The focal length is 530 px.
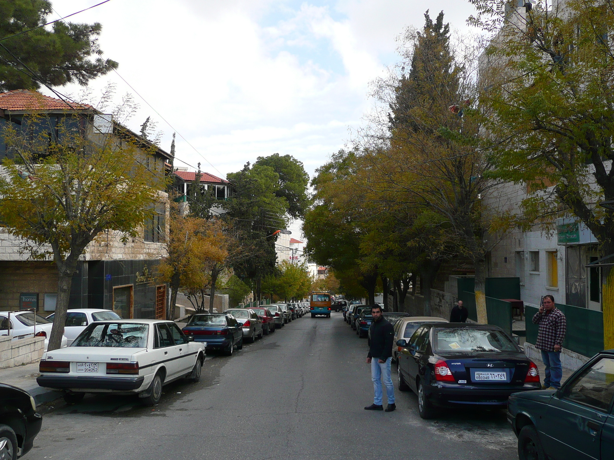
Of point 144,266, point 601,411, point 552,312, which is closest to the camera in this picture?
point 601,411

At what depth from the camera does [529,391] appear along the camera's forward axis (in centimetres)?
560

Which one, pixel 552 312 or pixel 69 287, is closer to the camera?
pixel 552 312

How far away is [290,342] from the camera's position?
22.4 metres

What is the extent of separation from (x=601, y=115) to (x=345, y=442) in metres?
6.27

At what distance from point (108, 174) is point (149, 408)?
5421 millimetres

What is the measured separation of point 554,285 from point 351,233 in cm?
1375

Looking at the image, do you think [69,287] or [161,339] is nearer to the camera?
[161,339]

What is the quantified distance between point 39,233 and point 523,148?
10.2 metres

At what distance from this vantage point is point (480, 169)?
52.8 ft

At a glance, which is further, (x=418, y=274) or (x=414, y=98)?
(x=418, y=274)

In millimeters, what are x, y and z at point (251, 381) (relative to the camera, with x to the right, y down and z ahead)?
(-1222, 3352, 11721)

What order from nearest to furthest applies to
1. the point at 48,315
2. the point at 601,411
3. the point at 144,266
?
1. the point at 601,411
2. the point at 48,315
3. the point at 144,266

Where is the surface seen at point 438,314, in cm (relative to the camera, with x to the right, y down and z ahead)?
(714, 460, 2881)

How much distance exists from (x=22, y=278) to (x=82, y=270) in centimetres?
246

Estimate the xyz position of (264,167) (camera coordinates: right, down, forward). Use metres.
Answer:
(-4.39, -6.43, 54.48)

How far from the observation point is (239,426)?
751cm

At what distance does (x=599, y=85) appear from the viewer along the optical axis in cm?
853

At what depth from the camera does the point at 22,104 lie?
19912 mm

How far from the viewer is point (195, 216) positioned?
111ft

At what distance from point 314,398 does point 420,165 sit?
29.7ft

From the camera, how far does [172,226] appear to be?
22.9 metres

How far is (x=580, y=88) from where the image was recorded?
9.26m
